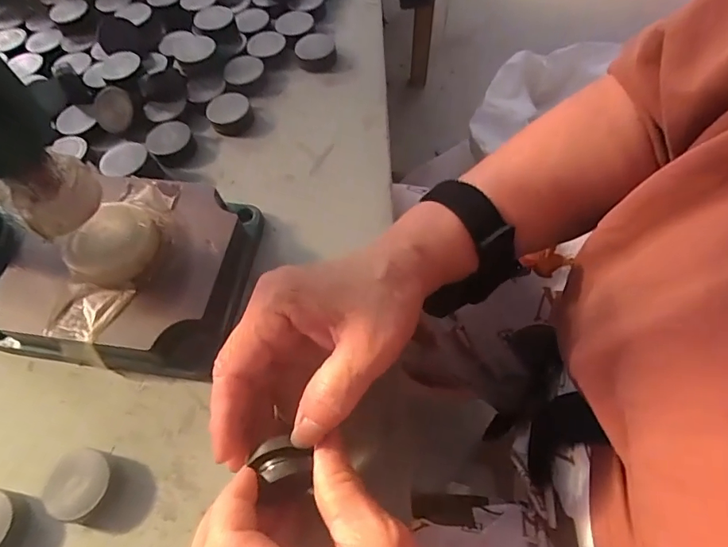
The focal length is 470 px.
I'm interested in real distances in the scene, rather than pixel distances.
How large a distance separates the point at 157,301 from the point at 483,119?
587mm

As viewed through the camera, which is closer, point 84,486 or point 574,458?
point 84,486

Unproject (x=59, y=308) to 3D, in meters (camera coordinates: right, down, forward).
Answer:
(-0.168, 0.019, 0.261)

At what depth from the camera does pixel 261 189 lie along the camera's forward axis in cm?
33.1

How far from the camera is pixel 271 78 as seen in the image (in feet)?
1.27

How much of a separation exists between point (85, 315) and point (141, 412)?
61 mm

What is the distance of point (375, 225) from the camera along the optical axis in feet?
1.03

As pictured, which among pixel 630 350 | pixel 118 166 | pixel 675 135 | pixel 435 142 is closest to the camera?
pixel 630 350

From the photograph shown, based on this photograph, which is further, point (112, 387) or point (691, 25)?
point (112, 387)

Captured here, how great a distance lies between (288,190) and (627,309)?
22.2 cm

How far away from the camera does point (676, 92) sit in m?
0.21

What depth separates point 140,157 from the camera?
32.7 centimetres

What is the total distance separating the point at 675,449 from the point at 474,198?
14.1 cm

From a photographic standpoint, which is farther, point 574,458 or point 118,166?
point 118,166

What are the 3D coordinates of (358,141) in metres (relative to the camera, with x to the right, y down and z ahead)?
(-0.004, -0.098, 0.351)

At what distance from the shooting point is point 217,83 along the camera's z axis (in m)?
0.38

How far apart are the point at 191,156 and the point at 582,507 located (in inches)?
13.42

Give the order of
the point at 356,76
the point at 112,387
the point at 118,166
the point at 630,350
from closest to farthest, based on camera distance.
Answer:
1. the point at 630,350
2. the point at 112,387
3. the point at 118,166
4. the point at 356,76

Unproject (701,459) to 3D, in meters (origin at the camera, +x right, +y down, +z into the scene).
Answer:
(0.118, 0.065, 0.165)

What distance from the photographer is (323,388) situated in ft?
0.64

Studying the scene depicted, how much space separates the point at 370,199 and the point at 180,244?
127 mm

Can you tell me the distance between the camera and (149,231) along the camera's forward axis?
0.27 meters

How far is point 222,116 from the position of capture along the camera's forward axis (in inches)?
13.91
